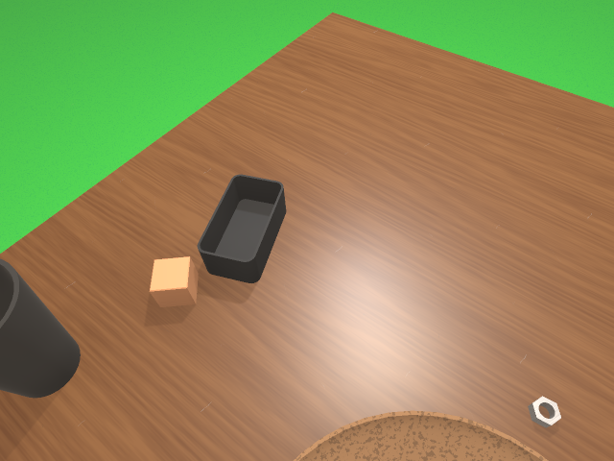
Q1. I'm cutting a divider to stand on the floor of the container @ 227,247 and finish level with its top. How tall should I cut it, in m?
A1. 0.032

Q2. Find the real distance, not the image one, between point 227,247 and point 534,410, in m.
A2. 0.264

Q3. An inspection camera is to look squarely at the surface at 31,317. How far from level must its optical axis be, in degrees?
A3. 6

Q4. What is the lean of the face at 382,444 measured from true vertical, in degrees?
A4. 58

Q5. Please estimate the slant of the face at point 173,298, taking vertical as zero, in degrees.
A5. 0

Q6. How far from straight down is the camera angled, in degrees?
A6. 36

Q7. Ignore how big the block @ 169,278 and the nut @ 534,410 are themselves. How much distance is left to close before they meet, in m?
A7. 0.257

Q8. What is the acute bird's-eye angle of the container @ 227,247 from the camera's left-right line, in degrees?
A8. 74

